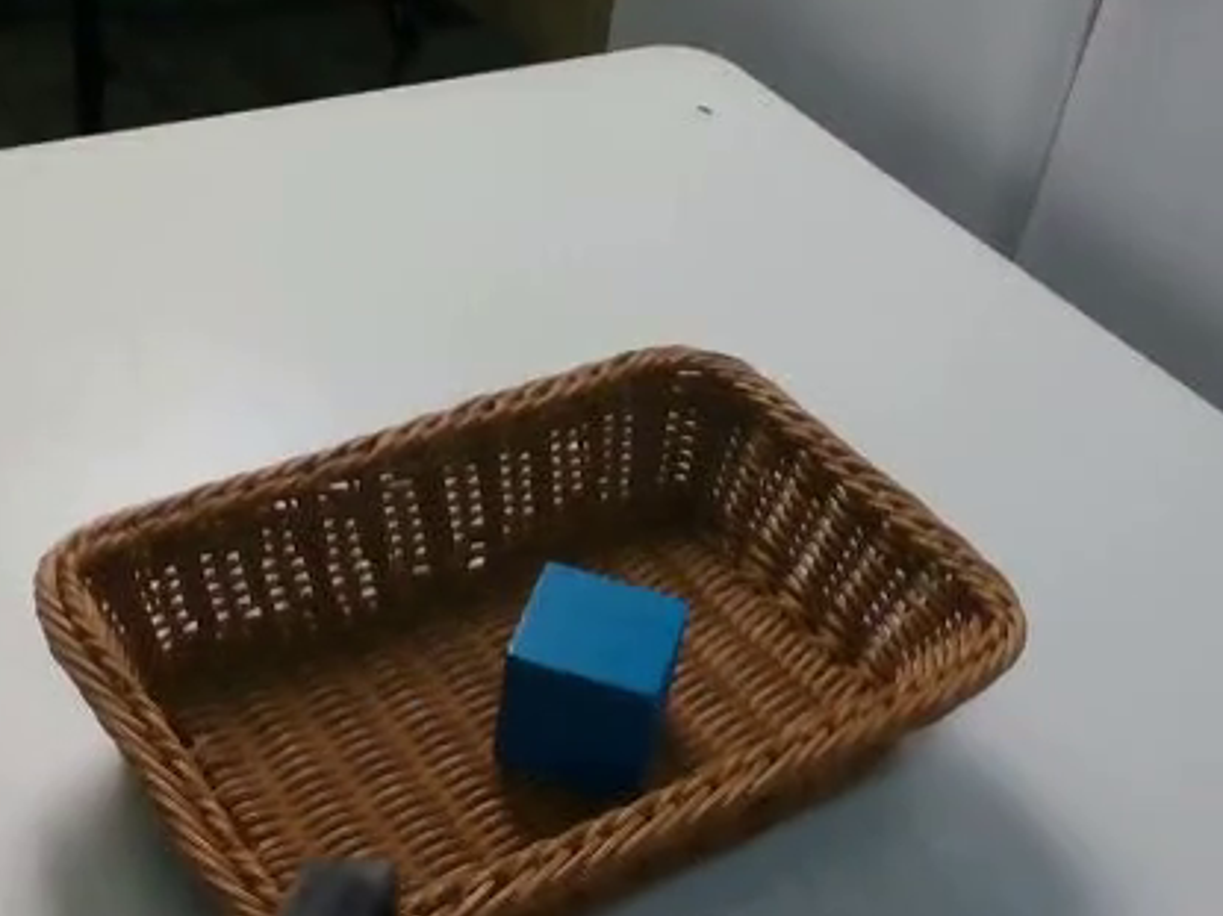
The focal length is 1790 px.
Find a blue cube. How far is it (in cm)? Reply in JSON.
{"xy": [590, 675], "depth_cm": 56.4}
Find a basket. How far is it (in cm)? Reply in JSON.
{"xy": [234, 543], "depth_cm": 61.7}
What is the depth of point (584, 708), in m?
0.572
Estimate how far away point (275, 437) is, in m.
0.745
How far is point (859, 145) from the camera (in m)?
1.088
